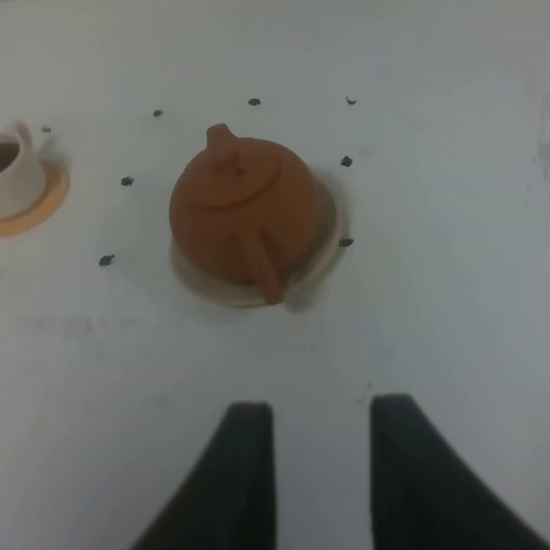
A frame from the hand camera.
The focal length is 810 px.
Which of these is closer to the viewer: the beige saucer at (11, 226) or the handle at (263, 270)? the handle
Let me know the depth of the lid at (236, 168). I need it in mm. about 445 mm
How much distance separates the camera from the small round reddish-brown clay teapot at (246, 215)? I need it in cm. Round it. about 43 cm
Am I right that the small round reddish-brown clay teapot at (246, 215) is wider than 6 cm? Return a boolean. true
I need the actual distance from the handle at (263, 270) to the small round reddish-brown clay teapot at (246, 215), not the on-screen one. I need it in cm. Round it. about 3 cm
